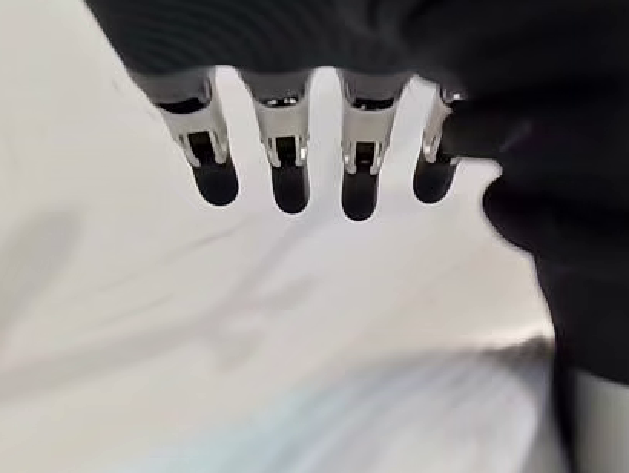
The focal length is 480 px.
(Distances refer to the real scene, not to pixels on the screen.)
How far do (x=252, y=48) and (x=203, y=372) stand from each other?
379mm

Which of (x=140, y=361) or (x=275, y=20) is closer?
(x=275, y=20)

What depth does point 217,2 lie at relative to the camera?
84 millimetres

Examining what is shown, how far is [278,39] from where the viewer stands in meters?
0.087

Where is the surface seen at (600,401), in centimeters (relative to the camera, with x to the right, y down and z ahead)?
(7.4, 4.3, 11.5)

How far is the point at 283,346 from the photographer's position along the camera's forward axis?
0.485 metres

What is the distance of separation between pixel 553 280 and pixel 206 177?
0.138 m

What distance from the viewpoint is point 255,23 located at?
88mm

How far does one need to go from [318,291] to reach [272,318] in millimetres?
54

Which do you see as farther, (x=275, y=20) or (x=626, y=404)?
(x=626, y=404)

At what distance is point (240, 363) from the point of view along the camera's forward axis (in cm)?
45.4

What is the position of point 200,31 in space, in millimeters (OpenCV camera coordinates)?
(-19, -34, 91)

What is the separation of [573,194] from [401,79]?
0.072m

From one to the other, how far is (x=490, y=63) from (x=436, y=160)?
0.477ft

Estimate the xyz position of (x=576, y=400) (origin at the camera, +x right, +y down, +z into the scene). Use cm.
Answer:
(7.3, 4.5, 12.3)

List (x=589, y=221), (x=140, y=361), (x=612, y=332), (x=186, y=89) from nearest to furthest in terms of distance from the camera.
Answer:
(x=589, y=221) < (x=612, y=332) < (x=186, y=89) < (x=140, y=361)

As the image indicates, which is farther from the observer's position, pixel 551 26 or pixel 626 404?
pixel 626 404

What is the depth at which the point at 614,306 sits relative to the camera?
3.80 inches

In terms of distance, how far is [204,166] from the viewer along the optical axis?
191 millimetres

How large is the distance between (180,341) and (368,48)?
13.93 inches

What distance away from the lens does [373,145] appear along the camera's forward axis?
6.62 inches

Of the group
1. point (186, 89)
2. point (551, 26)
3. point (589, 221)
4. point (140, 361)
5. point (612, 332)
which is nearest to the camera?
point (551, 26)

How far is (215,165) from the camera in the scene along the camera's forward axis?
0.191m
